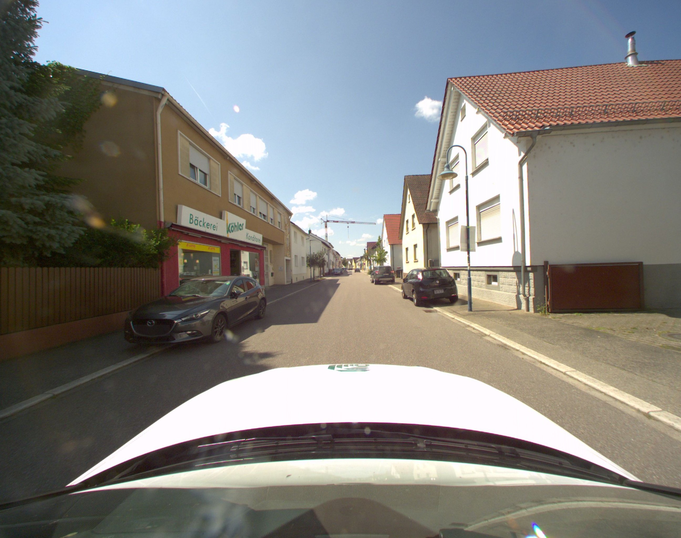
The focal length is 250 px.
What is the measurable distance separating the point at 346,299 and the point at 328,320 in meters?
4.77

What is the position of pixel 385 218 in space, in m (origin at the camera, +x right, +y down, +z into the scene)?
(6.47, -7.85, 41.12)

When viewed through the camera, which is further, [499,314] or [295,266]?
[295,266]

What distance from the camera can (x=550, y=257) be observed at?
7.36 meters

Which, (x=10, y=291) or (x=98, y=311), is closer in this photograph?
(x=10, y=291)

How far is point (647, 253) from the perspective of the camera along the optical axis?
23.6 ft

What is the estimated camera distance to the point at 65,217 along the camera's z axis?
15.7 feet

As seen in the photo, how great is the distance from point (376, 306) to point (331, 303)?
214 centimetres

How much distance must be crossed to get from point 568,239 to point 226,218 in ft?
44.9

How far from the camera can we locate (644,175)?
23.6 ft

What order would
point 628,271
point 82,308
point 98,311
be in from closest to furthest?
1. point 82,308
2. point 98,311
3. point 628,271

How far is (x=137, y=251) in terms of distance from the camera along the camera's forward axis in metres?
6.99

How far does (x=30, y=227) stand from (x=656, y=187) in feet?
46.9

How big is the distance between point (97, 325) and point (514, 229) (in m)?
11.9

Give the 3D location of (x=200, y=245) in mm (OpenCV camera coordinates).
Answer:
(-6248, -930, 10962)

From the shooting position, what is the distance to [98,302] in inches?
251

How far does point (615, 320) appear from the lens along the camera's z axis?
19.9 ft

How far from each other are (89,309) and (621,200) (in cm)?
1436

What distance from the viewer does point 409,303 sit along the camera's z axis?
35.3 ft

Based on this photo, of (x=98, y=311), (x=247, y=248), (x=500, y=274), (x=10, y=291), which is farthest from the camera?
(x=247, y=248)

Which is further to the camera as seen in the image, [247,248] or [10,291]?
[247,248]

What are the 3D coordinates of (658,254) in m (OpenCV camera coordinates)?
(8.79, -0.35, 7.16)

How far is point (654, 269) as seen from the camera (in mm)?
7153
